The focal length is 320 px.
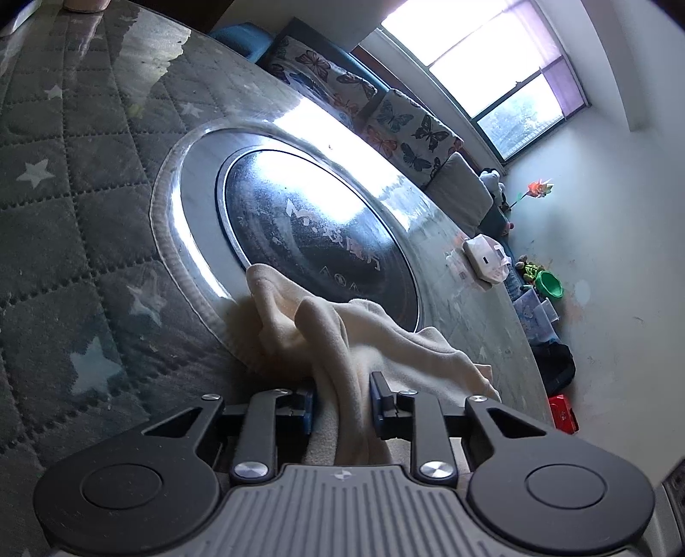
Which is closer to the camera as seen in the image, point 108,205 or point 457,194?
point 108,205

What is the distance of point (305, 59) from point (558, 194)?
2.326 meters

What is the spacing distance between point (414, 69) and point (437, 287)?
2430 millimetres

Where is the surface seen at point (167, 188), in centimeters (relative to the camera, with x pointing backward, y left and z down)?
(-16.9, 11.0, -7.1)

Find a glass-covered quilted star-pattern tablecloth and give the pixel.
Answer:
[77, 206]

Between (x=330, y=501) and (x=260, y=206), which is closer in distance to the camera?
(x=330, y=501)

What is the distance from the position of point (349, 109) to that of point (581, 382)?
225.9 centimetres

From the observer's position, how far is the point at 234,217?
0.205 m

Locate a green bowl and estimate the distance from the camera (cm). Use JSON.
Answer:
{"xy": [548, 287], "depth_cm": 202.9}

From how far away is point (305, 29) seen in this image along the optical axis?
1.226 meters

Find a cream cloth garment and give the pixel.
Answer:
(343, 339)

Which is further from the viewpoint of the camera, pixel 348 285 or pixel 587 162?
pixel 587 162

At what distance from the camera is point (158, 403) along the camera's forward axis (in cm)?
11.0

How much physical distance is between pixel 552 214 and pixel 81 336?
117.09 inches

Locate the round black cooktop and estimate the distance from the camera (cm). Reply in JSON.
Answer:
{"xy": [317, 240], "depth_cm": 26.0}

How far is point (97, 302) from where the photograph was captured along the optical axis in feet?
0.357

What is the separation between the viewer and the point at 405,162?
5.796 ft

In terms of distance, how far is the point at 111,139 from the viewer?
0.149 metres

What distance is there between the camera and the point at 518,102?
2264mm

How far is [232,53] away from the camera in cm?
37.0

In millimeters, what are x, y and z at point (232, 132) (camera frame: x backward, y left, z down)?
(-254, 104, -159)

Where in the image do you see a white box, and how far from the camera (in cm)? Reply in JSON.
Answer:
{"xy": [486, 257], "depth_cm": 57.9}
